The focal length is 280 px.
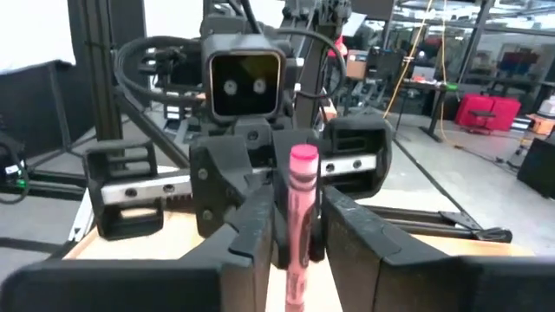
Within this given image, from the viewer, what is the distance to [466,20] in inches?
163.99

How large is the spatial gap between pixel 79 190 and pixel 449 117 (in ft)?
17.07

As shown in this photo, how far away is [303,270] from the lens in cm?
10.8

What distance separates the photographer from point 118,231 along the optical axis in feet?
0.55

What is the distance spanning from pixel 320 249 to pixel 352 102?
4174 mm

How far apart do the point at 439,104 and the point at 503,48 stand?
56.28 inches

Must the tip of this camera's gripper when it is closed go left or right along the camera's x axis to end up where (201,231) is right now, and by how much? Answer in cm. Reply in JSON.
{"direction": "left", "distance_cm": 5.2}

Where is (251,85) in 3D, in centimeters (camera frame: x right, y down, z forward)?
(-1.6, -4.4, 17.9)

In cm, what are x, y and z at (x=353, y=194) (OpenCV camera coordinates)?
(5.5, 2.8, 20.2)

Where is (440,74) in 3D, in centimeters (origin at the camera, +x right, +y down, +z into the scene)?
(241.4, -117.1, 413.1)

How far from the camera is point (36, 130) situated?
2.25 meters

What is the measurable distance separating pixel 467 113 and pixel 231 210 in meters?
5.20

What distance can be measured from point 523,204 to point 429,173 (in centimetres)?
77.0

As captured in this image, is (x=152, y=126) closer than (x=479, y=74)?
Yes

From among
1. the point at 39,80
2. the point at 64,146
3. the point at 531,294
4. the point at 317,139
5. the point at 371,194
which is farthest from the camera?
the point at 64,146

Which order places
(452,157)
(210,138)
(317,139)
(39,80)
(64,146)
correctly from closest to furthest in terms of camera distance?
1. (210,138)
2. (317,139)
3. (39,80)
4. (64,146)
5. (452,157)

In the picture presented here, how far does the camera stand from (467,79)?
14.700 feet

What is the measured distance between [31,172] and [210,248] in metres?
0.75

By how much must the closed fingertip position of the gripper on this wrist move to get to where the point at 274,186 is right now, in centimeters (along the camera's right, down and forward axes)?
(-1.1, -0.3, 3.0)

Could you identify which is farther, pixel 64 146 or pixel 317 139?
pixel 64 146

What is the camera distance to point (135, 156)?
166 mm

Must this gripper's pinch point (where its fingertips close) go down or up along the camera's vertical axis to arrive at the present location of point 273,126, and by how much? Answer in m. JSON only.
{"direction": "up", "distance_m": 0.037}

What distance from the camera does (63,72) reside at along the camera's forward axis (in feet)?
8.02

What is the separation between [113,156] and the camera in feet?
0.53

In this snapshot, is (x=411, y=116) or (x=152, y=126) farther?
(x=411, y=116)

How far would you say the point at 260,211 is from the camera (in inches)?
3.23

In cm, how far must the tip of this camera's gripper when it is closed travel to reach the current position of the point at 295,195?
2.0
